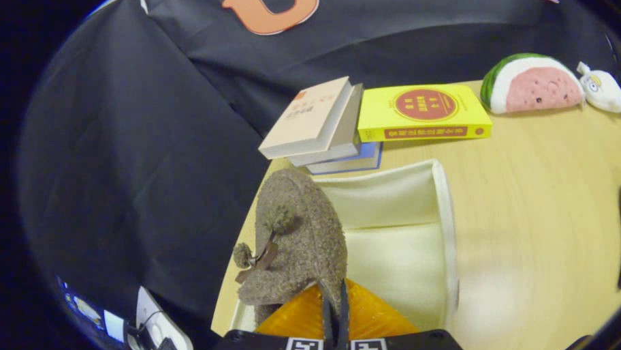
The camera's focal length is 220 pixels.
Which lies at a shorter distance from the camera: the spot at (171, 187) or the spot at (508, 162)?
spot at (508, 162)
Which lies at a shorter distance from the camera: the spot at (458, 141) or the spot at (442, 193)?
spot at (442, 193)
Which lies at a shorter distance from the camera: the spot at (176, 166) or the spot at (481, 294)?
spot at (481, 294)
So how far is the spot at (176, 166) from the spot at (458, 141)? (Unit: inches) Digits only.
35.4
